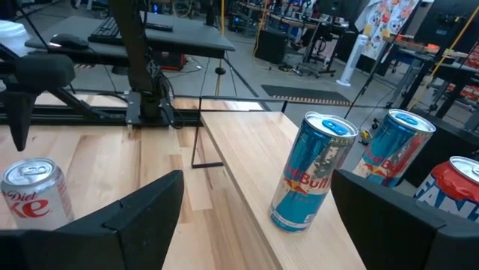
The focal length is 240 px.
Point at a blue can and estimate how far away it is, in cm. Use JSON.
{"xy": [326, 135], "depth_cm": 21.9}
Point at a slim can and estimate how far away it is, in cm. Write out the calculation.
Location: (405, 131)
Edge pixels: (374, 136), (412, 160)
Apparent span = sqrt((412 - 374)^2 + (160 - 136)^2) = 45 px
Actual span: about 5.3 cm
Depth = focal length * actual span / apparent span = 240 * 5.3 / 45 = 28.3 cm
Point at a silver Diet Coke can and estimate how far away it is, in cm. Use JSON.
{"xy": [34, 187], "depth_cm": 30.1}
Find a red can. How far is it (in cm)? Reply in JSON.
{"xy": [447, 190], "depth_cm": 23.4}
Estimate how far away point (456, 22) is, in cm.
206.1
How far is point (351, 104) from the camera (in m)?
3.569
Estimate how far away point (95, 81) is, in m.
2.366
